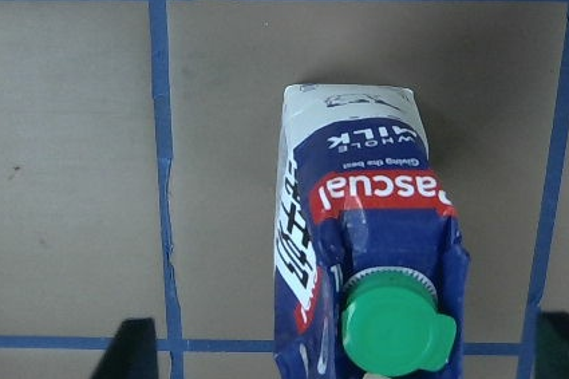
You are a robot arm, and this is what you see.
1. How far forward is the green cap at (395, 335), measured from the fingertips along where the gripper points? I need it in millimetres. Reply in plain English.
The fingertips would come level with the green cap at (395, 335) after a forward move of 29 millimetres.
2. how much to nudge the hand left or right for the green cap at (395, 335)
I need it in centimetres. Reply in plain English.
The arm's lateral step to align the jaws with the green cap at (395, 335) is 1.9 centimetres to the right.
